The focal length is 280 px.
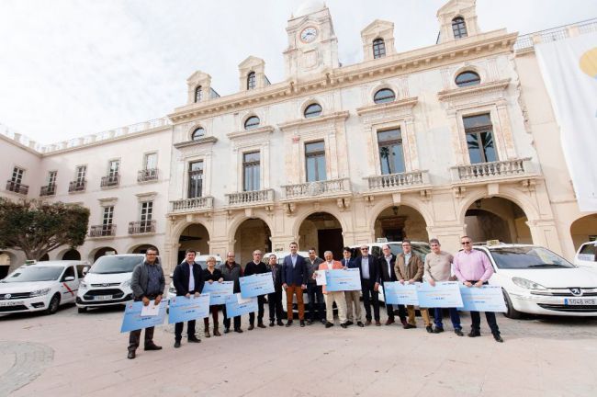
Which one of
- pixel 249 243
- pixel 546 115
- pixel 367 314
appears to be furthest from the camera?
pixel 249 243

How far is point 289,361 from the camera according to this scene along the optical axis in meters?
4.19

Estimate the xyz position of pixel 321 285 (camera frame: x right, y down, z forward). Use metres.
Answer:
(0.52, 2.01, 6.58)

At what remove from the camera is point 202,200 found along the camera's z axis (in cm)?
1684

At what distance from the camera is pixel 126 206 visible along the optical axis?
63.3 ft

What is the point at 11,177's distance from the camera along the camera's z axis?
21.2 meters

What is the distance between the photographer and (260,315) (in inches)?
264

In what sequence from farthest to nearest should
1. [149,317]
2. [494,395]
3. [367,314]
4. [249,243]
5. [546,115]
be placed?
[249,243] → [546,115] → [367,314] → [149,317] → [494,395]

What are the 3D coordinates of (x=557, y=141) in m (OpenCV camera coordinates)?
(11.27, -2.49, 12.32)

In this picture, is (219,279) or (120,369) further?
(219,279)

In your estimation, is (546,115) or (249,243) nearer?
(546,115)

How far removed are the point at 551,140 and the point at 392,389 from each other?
47.2ft

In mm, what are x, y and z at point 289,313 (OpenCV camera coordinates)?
(-204, 2699, 6645)

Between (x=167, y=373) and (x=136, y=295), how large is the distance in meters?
1.66

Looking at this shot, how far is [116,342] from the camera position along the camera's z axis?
579cm

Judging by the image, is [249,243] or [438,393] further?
[249,243]

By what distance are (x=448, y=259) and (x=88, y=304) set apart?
10.5 m

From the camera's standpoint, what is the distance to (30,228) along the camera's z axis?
1539 cm

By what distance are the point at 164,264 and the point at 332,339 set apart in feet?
47.7

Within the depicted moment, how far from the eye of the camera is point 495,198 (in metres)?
14.6

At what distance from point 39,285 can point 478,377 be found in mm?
11845

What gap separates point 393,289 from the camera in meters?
6.13

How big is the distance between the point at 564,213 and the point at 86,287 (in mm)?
18098
